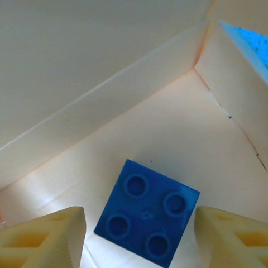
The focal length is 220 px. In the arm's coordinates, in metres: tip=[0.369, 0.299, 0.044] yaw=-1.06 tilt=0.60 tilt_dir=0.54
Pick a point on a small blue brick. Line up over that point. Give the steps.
Small blue brick: pixel (147, 221)
Where the gripper would land: (139, 217)
Error right in the picture ≈ 0.003 m
Error up in the picture ≈ 0.001 m
Picture right, in the arm's axes = (cos(yaw), sin(yaw)) = (cos(-1.06), sin(-1.06)) = (0.489, -0.872)
Picture up, in the arm's axes = (-sin(yaw), cos(yaw)) = (0.872, 0.489)
Move = error right * picture right + error up * picture up = 0.003 * (0.489, -0.872) + 0.001 * (0.872, 0.489) = (0.002, -0.002) m
Target = tip + move = (0.369, 0.299) + (0.002, -0.002) = (0.371, 0.297) m
Length of the move = sqrt(0.002^2 + (-0.002)^2) = 0.003 m
Lined up to begin with (within 0.02 m)? 0.003 < 0.02, so yes
